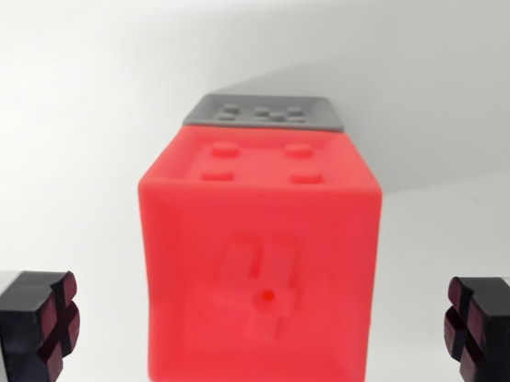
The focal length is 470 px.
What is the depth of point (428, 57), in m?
0.199
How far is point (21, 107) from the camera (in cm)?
20.5
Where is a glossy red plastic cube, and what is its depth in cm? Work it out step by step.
Pixel: (261, 217)
Edges: (146, 253), (375, 257)
Size in the image = sqrt((375 - 146)^2 + (257 - 253)^2) = 229 px
True size ≈ 5.3 cm
Depth = focal length * true size / size in the image = 470 * 5.3 / 229 = 10.9 cm
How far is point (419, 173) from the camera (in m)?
0.214
